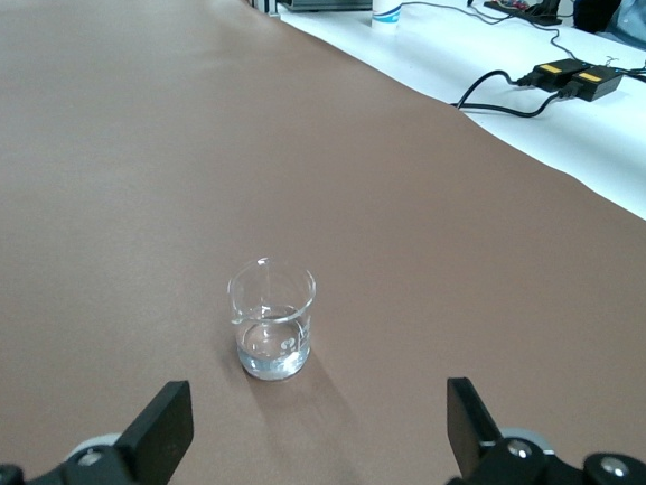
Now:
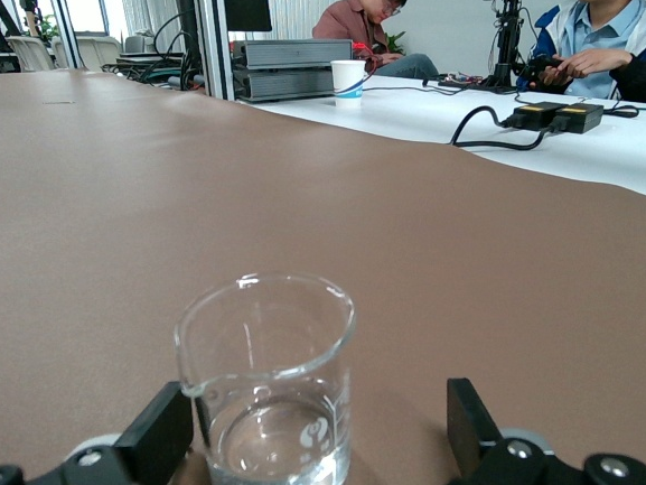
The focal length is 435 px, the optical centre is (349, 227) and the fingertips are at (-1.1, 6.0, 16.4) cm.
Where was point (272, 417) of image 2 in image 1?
[271, 328]
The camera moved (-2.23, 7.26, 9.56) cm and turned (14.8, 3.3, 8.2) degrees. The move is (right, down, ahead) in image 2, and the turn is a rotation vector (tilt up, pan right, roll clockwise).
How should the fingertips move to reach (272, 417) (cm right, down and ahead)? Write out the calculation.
Match in image 1: (271, 328)
Lens distortion: small
With the camera's turn undone = (271, 328) rotated by (-14.8, -3.3, -8.2) degrees = (261, 473)
Parallax in y = 473 - 417 = 56 px
Pixels from centre = 473 - 227 = 246 px
Depth = (focal length * move down - pixels from centre * move ahead) / parallax = (435 * 7.26 - 246 * 9.56) / 56 = (3158.1 - 2351.76) / 56 = 806.34 / 56 = 14.4 cm
Right of the camera = (x - centre x) * depth / focal length = (272 - 349) * 14.4 / 435 = -2.5 cm
Down from the camera = (y - centre y) * depth / focal length = (417 - 227) * 14.4 / 435 = 6.3 cm
Offset = (right, down, depth) - fingertips = (-2.5, 6.3, 14.4) - (-1.1, 6.0, 16.4) = (-1.4, 0.3, -2.0) cm
Would closing now pinch that exact spot? yes
